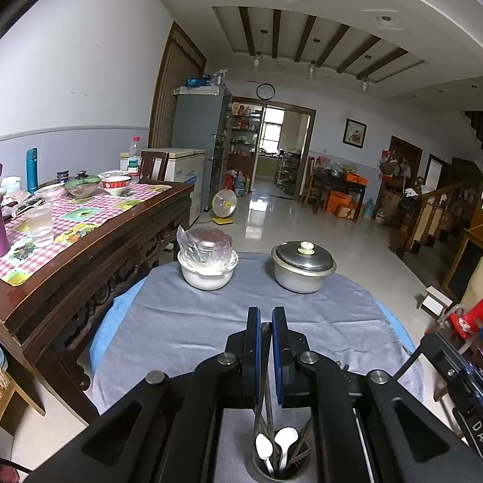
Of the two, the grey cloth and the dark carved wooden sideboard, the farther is the grey cloth.
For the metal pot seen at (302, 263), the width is 0.199 meters.
